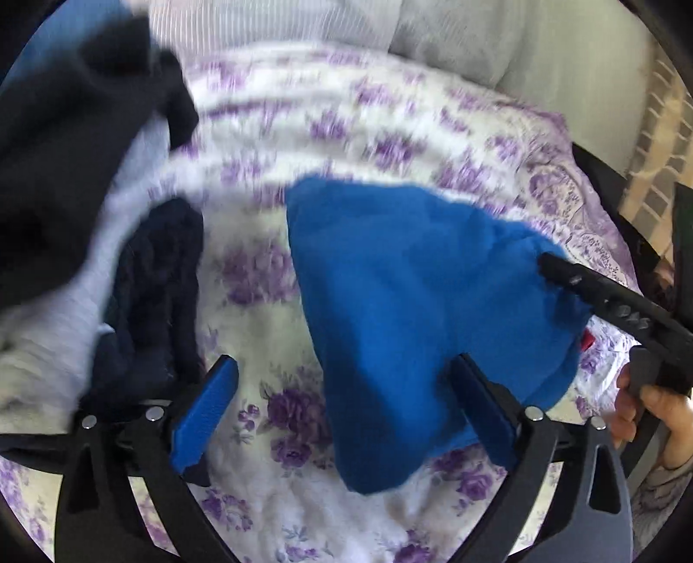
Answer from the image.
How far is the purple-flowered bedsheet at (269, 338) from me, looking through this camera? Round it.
About 5 inches.

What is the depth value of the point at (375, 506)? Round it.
About 3 inches.

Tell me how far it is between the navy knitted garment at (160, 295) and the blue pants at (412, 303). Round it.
About 5 inches.

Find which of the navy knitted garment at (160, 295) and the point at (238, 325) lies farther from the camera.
The point at (238, 325).

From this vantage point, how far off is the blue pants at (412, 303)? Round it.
About 4 inches.

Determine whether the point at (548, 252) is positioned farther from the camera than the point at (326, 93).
No.

